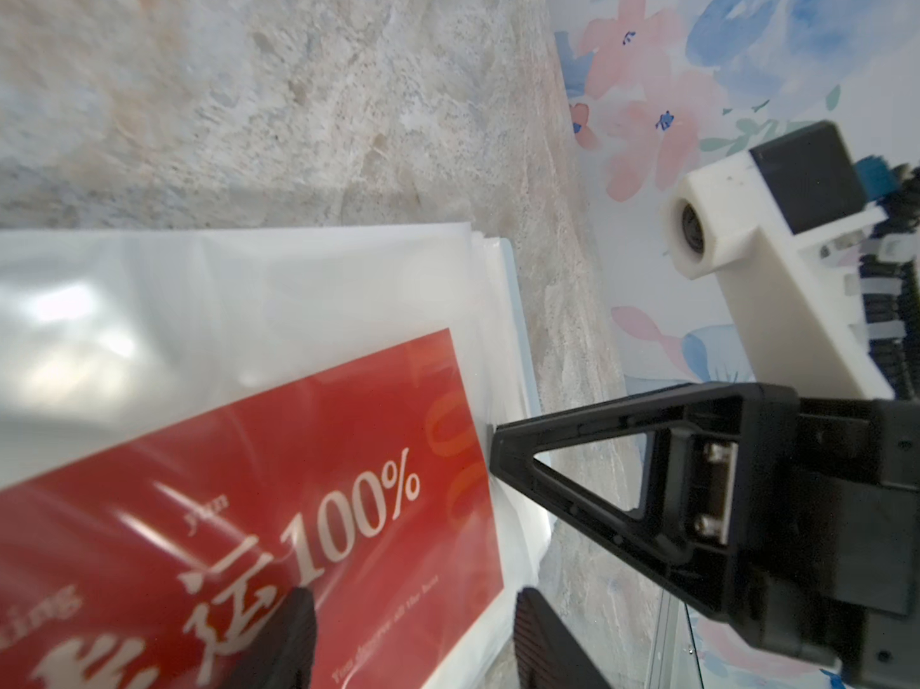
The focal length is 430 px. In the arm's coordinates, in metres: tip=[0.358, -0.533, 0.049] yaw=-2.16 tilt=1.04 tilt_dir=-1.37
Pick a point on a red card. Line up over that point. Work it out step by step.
Red card: pixel (345, 459)
Where the gripper would land: (352, 584)
Gap right in the picture ≈ -0.004 m
Gap up in the picture ≈ 0.029 m
Picture right, in the arm's axes = (cos(yaw), sin(yaw)) = (cos(-2.16), sin(-2.16)) = (-0.556, -0.831)
Picture up, in the arm's axes = (-sin(yaw), cos(yaw)) = (0.831, -0.556)
Move = gap right × picture right + gap up × picture up = -0.004 × (-0.556, -0.831) + 0.029 × (0.831, -0.556) = (0.026, -0.013) m
New position = tip + move = (0.358, -0.533) + (0.026, -0.013) = (0.384, -0.546) m
Length of the move = √(0.026² + (-0.013)²) = 0.029 m
Lined up to begin with (within 0.02 m)? 0.029 ≥ 0.02, so no
